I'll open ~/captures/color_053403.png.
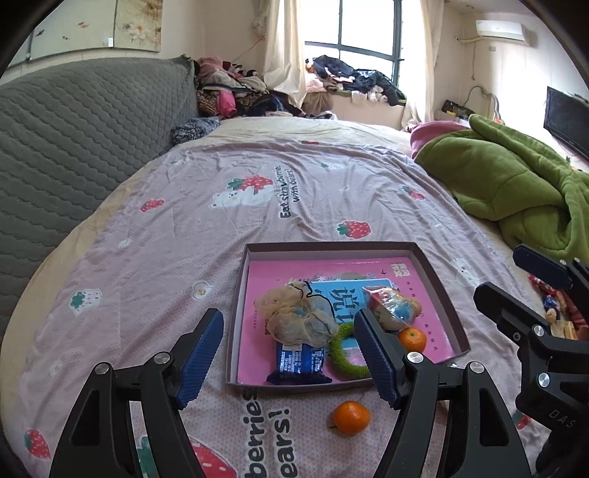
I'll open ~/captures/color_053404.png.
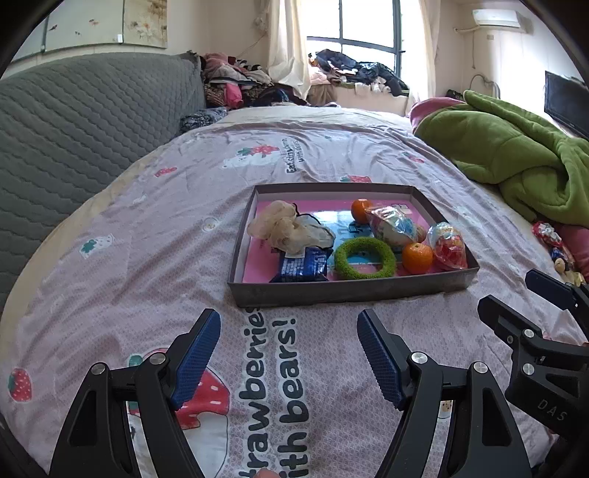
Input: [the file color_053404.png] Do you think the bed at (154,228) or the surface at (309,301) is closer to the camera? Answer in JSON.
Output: {"value": "surface at (309,301)"}
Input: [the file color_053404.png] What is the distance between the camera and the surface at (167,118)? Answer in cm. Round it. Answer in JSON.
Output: {"value_cm": 91}
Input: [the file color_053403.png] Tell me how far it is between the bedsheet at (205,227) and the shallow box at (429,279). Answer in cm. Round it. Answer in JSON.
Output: {"value_cm": 42}
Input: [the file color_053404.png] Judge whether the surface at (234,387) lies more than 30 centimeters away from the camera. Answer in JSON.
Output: {"value": false}
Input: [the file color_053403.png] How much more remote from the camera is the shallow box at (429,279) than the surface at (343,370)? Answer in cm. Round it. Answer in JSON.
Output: {"value_cm": 10}
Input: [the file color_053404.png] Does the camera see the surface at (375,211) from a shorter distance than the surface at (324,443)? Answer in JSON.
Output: {"value": false}
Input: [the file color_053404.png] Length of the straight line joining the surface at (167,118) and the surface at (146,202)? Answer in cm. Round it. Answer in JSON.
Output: {"value_cm": 86}
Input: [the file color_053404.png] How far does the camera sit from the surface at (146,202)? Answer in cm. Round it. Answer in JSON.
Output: {"value_cm": 40}
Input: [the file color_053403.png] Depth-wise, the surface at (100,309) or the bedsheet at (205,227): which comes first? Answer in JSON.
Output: {"value": "surface at (100,309)"}
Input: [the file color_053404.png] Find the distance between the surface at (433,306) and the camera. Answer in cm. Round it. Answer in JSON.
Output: {"value_cm": 21}
